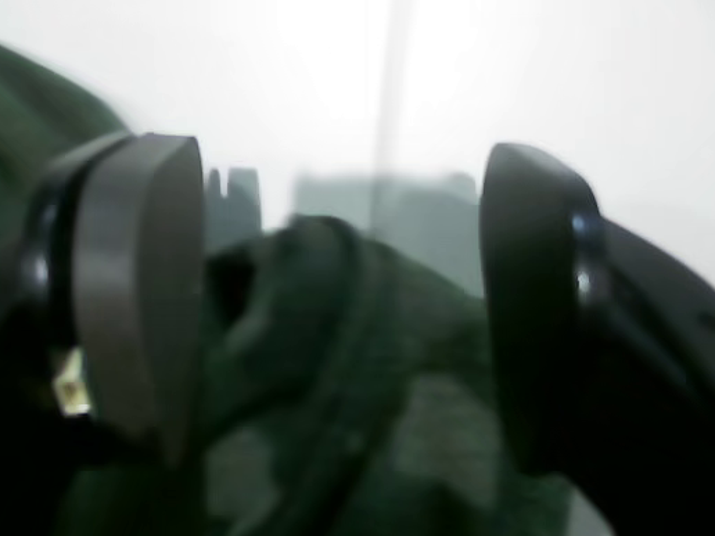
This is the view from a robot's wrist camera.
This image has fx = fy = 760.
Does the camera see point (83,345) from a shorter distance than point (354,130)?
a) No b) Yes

b)

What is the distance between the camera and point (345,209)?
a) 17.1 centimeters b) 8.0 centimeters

a)

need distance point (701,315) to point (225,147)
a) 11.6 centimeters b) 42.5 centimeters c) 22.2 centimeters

a)

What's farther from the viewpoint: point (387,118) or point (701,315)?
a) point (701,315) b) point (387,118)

b)

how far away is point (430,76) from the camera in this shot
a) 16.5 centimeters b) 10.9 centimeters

a)

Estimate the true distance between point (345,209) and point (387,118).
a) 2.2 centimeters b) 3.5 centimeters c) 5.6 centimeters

a)

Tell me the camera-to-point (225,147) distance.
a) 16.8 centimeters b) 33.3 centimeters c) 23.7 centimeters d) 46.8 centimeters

a)

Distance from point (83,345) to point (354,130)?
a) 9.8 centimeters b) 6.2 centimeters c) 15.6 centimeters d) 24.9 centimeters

a)

